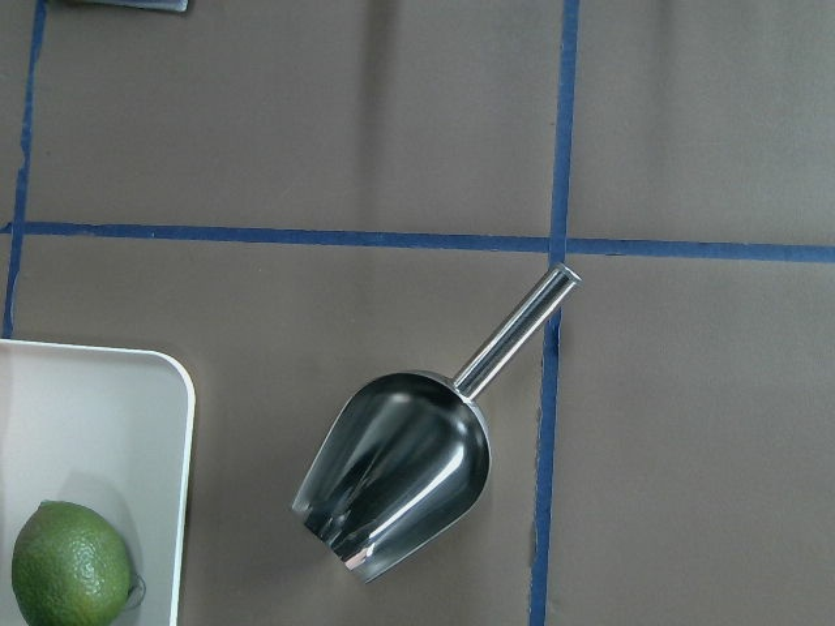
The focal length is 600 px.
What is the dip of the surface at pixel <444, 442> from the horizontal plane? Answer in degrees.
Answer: 8
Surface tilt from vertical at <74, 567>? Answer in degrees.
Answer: 47
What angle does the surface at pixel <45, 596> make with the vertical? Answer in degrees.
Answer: 82
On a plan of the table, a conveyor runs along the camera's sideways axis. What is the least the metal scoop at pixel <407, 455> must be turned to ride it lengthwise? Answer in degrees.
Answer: 43
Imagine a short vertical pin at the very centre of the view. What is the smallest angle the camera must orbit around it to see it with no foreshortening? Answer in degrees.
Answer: 80
